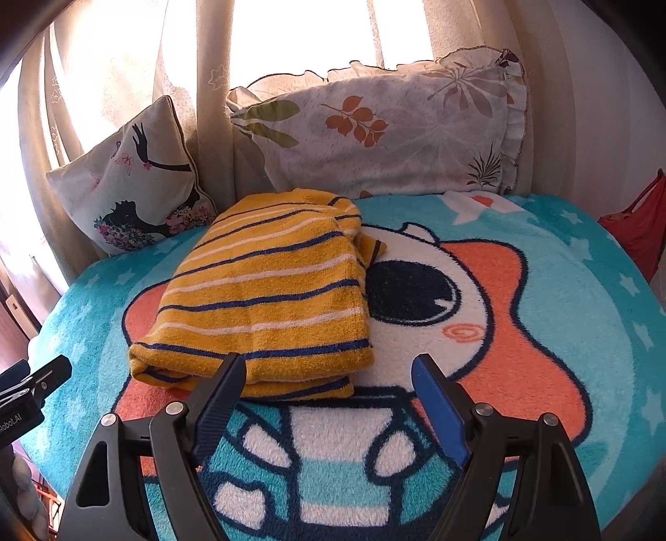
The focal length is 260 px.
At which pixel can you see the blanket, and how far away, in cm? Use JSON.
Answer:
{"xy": [541, 258], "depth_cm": 22.2}

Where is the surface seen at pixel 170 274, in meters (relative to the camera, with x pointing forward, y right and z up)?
(0.331, -0.237, 0.018)

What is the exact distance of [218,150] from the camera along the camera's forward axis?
0.374m

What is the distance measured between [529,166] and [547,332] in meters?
0.367

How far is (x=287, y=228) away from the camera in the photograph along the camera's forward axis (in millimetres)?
210

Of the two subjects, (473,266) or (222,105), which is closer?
(473,266)

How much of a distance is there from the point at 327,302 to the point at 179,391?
0.153 meters

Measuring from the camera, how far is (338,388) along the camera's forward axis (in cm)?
15.8

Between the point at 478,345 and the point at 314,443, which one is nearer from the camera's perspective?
the point at 314,443

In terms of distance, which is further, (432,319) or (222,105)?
(222,105)

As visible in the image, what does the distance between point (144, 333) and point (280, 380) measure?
0.679 feet

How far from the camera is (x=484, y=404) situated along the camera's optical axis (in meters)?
0.069

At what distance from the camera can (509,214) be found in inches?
11.33

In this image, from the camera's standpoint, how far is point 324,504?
11.1 cm

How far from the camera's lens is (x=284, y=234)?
0.675 feet

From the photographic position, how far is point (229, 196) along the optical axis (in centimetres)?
45.1

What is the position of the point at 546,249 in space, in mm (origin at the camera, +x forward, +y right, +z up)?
(227, 268, 45)

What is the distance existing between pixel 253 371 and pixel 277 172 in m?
0.326

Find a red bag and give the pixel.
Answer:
(637, 220)
